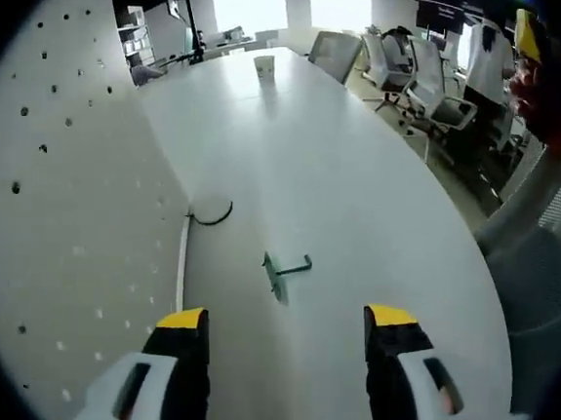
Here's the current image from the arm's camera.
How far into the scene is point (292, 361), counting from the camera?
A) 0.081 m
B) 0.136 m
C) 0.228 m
B)
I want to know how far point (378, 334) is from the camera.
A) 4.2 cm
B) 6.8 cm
B)
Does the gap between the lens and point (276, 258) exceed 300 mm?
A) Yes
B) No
B)
